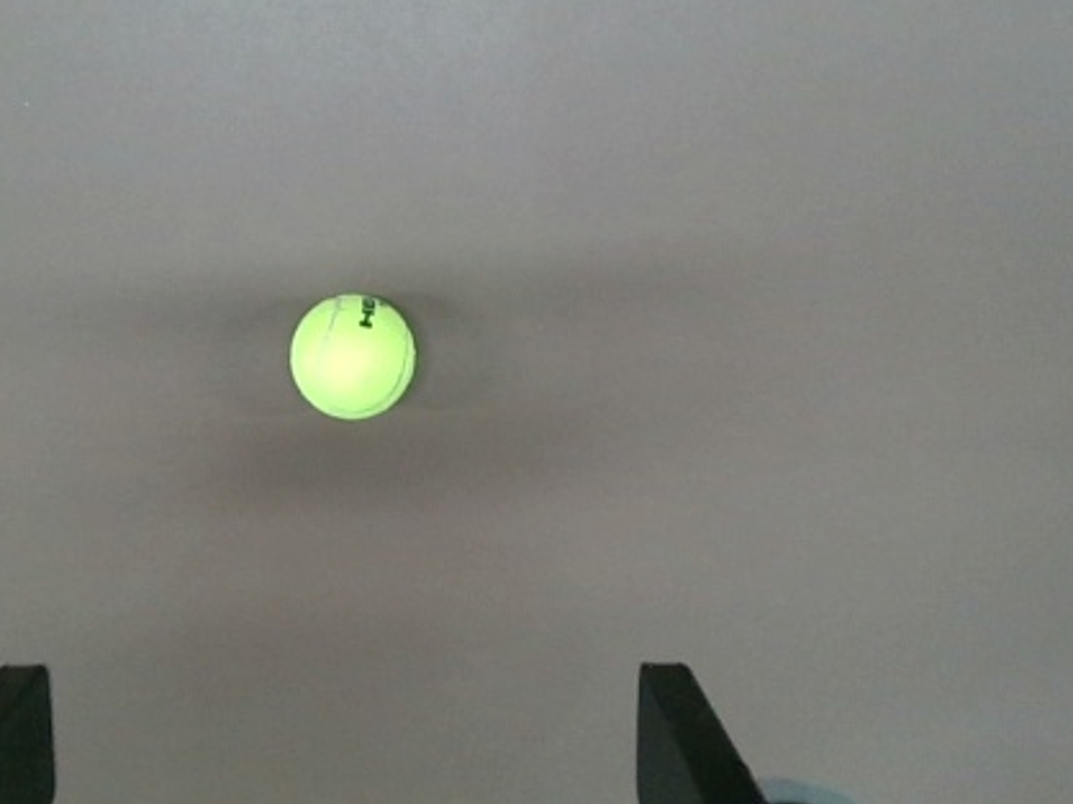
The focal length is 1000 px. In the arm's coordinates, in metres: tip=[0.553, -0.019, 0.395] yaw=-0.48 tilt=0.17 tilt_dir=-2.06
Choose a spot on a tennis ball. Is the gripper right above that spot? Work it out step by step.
Tennis ball: at (355, 342)
Going straight down, the gripper lands at: (392, 240)
Error right in the image ~ -0.018 m
Error up in the image ~ -0.039 m
Image right, in the arm's axes = (cos(yaw), sin(yaw)) = (cos(-0.48), sin(-0.48)) = (0.887, -0.462)
Image up, in the arm's axes = (-sin(yaw), cos(yaw)) = (0.462, 0.887)
Move = error right * image right + error up * image up = -0.018 * (0.887, -0.462) + (-0.039) * (0.462, 0.887) = (-0.034, -0.026) m
New position = tip + move = (0.553, -0.019) + (-0.034, -0.026) = (0.519, -0.045) m
Distance to move = sqrt((-0.034)**2 + (-0.026)**2) = 0.043 m
Lined up (within 0.02 m)? 0.043 >= 0.02, so no
